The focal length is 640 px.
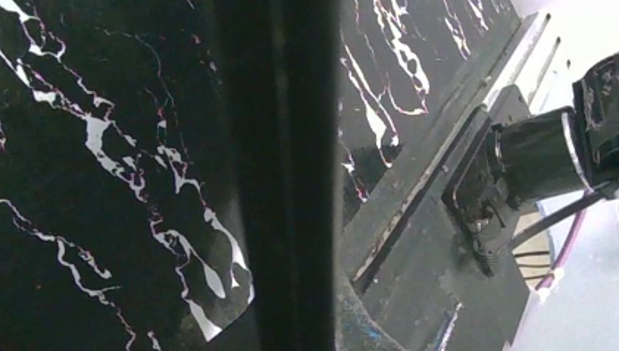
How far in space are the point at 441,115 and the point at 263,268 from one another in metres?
0.40

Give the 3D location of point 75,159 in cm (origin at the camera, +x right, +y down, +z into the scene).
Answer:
(-8.0, -0.5, 22.0)

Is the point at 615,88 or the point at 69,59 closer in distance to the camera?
the point at 69,59

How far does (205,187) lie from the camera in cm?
26.1

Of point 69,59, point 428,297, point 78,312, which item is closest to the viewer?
point 78,312

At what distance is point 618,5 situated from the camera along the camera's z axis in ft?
2.19

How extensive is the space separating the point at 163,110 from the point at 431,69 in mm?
253

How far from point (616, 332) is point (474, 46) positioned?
325mm

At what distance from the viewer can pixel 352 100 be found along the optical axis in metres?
0.36

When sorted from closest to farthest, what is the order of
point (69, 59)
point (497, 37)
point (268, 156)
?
1. point (268, 156)
2. point (69, 59)
3. point (497, 37)

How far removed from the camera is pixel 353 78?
372 mm

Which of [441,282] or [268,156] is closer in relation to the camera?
[268,156]

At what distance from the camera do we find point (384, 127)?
15.07 inches

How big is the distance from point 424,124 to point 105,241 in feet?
0.85

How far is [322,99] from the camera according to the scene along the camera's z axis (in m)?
0.05

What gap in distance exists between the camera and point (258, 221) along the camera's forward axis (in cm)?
5.5

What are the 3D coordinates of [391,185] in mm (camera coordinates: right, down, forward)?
(49, 6, 375)

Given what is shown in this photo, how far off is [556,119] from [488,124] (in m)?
0.06

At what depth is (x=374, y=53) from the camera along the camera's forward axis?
1.307 ft

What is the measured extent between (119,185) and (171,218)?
0.02 metres

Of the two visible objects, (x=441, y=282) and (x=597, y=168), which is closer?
(x=441, y=282)

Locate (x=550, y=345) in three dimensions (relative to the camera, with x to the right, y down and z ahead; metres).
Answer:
(0.187, 0.132, 0.482)

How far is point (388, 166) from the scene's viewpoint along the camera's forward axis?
0.38 meters
